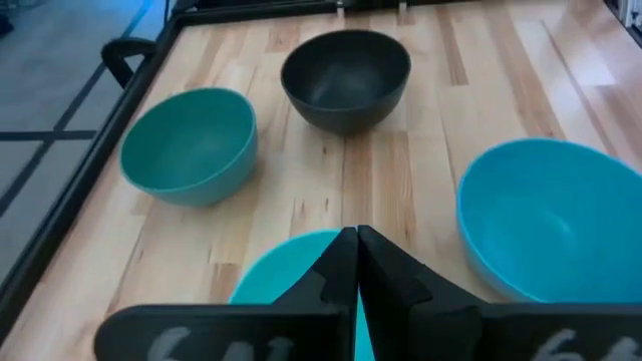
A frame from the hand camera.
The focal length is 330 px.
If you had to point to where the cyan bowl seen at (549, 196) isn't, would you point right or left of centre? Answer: left
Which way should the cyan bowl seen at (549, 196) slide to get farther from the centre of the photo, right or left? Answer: right
